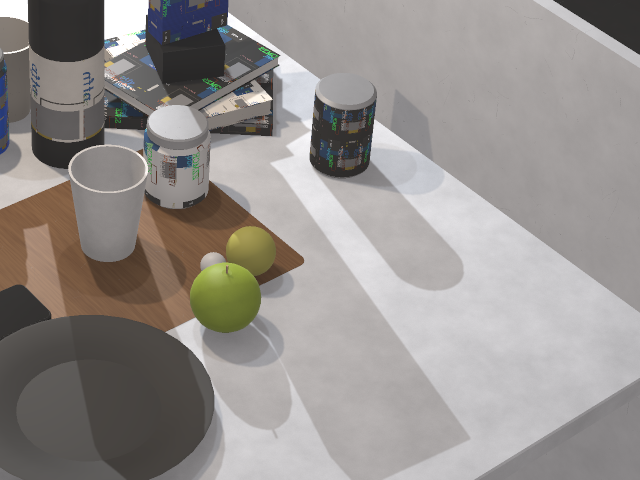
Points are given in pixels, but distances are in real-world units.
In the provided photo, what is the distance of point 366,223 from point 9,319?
0.446 m

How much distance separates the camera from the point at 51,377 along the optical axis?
2031 millimetres

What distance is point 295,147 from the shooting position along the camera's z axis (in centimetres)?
238.1

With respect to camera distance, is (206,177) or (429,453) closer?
(429,453)

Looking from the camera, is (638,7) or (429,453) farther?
(638,7)

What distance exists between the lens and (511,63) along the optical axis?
7.757ft

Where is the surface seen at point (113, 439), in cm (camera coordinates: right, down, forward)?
(-21.1, 20.4, 196.8)

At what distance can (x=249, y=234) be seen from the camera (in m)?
2.155

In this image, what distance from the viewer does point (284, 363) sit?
81.90 inches

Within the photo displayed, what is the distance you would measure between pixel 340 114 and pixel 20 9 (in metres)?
0.543

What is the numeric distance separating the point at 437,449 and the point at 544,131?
0.531 metres

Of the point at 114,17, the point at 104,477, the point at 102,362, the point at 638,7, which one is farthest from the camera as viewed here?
the point at 638,7

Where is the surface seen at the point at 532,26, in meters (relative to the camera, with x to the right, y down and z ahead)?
(0.255, -0.256, 2.309)

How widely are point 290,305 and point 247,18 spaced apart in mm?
736

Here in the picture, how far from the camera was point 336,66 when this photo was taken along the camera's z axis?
264.8cm

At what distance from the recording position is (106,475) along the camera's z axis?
1.917 metres

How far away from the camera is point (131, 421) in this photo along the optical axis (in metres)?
1.990

